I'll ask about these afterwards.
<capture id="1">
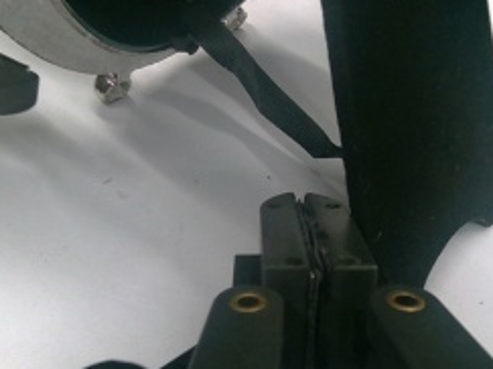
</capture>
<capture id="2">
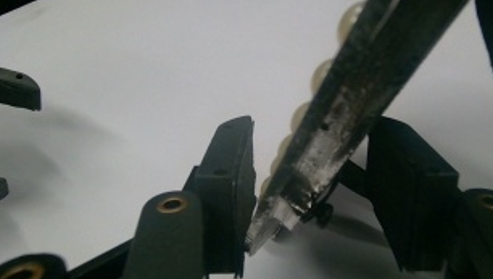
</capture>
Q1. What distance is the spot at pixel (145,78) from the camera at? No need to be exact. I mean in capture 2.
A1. 27 cm.

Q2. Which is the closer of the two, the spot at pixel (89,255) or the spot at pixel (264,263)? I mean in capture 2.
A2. The spot at pixel (264,263).

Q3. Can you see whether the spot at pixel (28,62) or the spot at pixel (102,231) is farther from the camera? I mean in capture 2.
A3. The spot at pixel (28,62).

